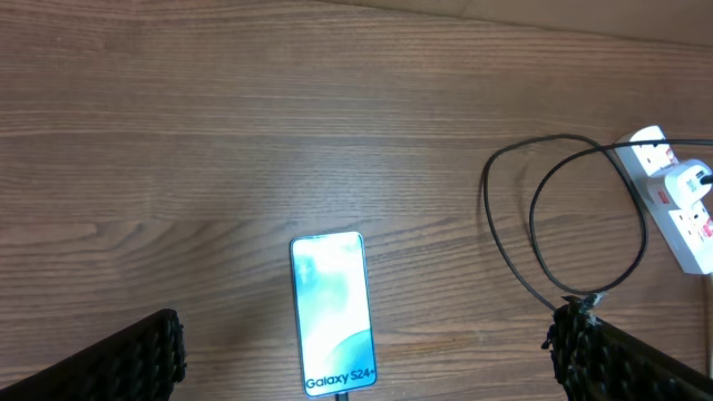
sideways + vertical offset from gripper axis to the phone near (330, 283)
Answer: Left by 3cm, down by 17cm.
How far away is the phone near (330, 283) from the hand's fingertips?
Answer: ~28cm.
